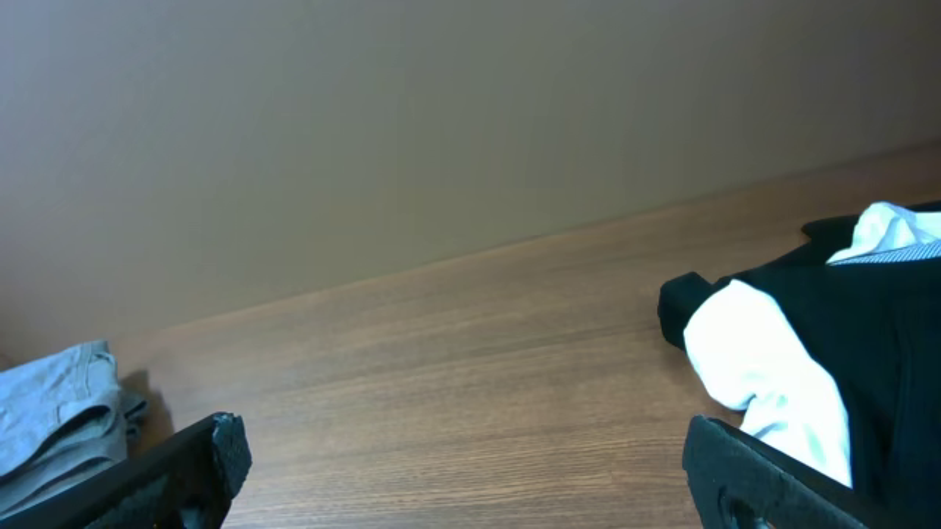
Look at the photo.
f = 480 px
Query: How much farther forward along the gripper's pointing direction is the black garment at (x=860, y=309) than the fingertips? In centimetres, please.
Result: The forward distance from the fingertips along the approach axis to the black garment at (x=860, y=309) is 20.8 centimetres.
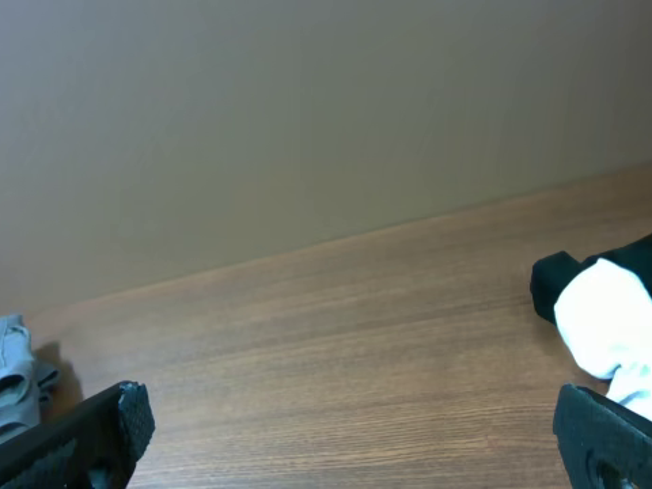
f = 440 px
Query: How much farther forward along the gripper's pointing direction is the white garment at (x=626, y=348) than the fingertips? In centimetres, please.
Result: The forward distance from the fingertips along the approach axis to the white garment at (x=626, y=348) is 15.9 centimetres.
